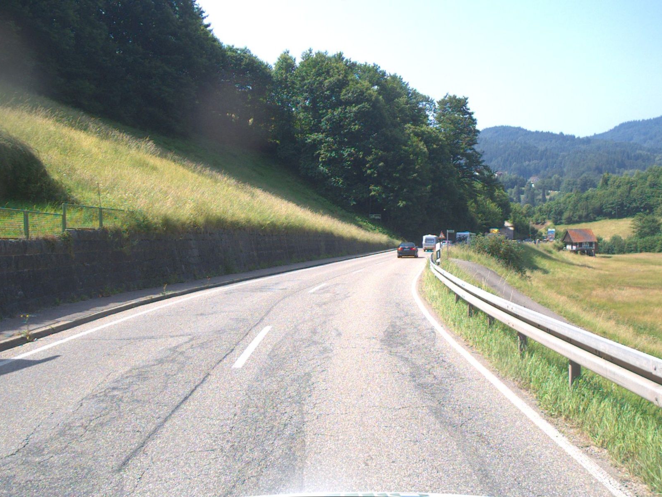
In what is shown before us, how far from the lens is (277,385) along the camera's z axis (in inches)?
288

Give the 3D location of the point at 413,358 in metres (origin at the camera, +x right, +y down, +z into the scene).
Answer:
(1.09, 1.39, 8.79)

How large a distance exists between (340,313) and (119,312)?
5138mm

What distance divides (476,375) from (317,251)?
43534mm

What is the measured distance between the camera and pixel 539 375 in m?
7.02

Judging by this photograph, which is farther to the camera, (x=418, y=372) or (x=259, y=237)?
(x=259, y=237)

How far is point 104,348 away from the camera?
10.1 meters

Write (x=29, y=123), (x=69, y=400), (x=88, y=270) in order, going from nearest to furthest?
(x=69, y=400)
(x=88, y=270)
(x=29, y=123)

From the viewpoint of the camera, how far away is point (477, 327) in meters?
10.6

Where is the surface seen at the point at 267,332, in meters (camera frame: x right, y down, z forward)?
(-1.08, 1.36, 11.40)

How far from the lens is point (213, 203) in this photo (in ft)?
97.5

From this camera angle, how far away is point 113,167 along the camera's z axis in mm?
30710

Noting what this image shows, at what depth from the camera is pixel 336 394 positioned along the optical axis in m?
6.82

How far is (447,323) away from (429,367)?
4.24 metres

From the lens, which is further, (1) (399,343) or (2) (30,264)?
(2) (30,264)

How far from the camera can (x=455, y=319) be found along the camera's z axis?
41.1 feet

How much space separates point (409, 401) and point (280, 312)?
26.4 ft

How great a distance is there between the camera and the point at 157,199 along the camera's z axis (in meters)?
26.4

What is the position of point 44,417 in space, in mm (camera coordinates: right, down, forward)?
(-2559, 1435, 6005)

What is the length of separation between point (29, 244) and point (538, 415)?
12003mm

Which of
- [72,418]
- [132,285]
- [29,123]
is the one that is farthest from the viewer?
[29,123]

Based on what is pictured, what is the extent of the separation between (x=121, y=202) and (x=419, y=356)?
1633 centimetres
